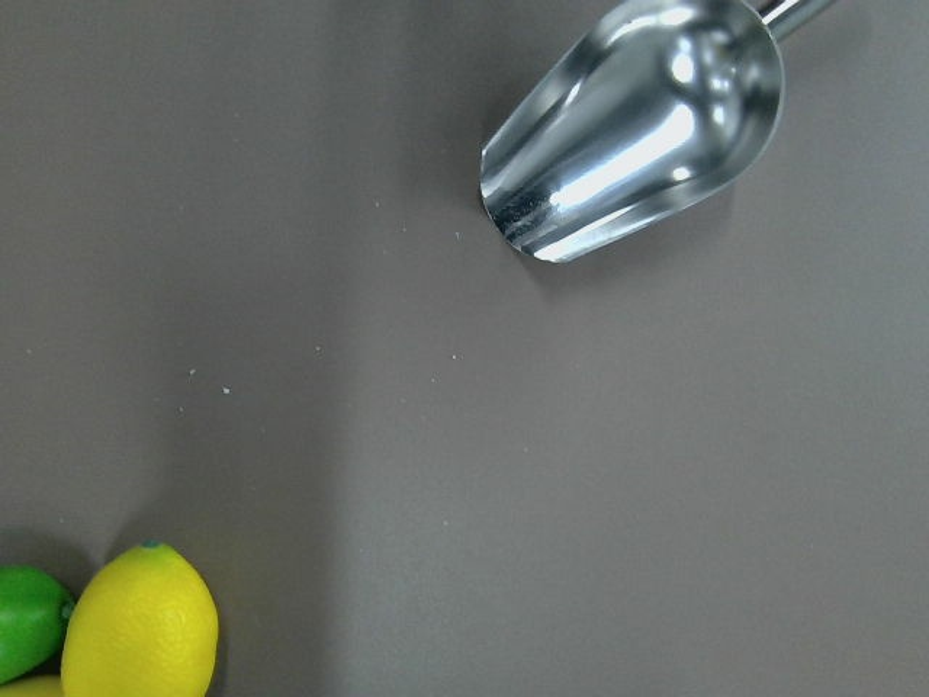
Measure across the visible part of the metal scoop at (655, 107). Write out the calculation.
True size: about 9.7 cm
Edges: (584, 36), (730, 182)
Size in the image = sqrt((730 - 584)^2 + (182 - 36)^2) = 206 px
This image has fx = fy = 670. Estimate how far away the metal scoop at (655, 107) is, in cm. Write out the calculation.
Depth = focal length * true size / size in the image = 670 * 9.7 / 206 = 31.5 cm
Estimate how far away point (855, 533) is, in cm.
35.9
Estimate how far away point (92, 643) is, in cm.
29.0
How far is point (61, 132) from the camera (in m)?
0.334
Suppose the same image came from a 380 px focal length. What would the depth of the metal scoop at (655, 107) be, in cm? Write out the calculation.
Depth = focal length * true size / size in the image = 380 * 9.7 / 206 = 17.9 cm
